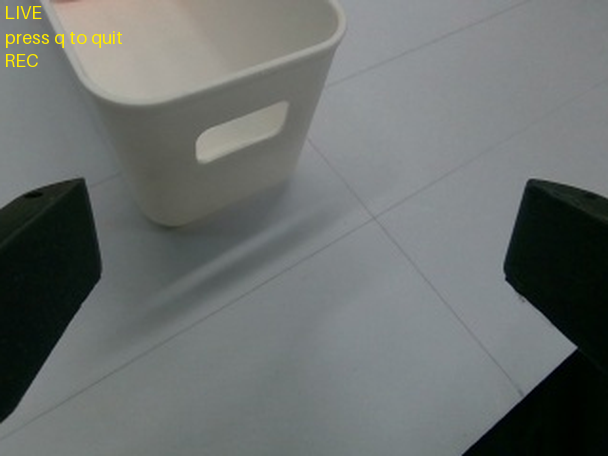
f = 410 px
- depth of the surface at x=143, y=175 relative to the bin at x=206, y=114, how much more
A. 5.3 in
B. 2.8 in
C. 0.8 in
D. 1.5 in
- C
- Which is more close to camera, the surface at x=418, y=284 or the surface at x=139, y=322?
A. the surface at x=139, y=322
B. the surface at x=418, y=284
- A
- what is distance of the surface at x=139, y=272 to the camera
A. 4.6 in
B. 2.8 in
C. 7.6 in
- C
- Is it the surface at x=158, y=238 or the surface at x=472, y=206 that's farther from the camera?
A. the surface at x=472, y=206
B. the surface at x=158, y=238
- A
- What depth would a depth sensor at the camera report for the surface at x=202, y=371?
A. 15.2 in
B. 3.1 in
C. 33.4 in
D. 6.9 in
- D
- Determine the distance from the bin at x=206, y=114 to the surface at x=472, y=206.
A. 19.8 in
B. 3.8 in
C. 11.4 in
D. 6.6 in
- D
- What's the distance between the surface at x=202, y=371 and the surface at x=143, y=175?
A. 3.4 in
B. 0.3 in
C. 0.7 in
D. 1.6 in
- A
